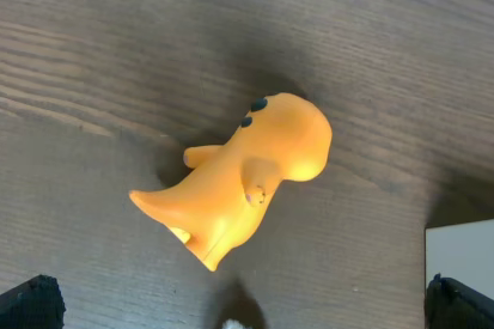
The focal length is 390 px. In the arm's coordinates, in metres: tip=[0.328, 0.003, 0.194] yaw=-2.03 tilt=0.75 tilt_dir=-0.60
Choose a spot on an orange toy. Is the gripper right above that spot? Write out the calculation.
Orange toy: at (211, 207)
Where the gripper would land: (200, 282)
Gap right in the picture ~ 0.002 m
Gap up in the picture ~ 0.046 m
Picture right, in the arm's axes = (cos(yaw), sin(yaw)) = (cos(-2.03), sin(-2.03)) = (-0.443, -0.896)
Picture up, in the arm's axes = (-sin(yaw), cos(yaw)) = (0.896, -0.443)
Move = gap right * picture right + gap up * picture up = 0.002 * (-0.443, -0.896) + 0.046 * (0.896, -0.443) = (0.040, -0.022) m
New position = tip + move = (0.328, 0.003) + (0.040, -0.022) = (0.368, -0.019) m
Length of the move = sqrt(0.040**2 + (-0.022)**2) = 0.046 m
Lined up (within 0.02 m)? 0.046 >= 0.02, so no
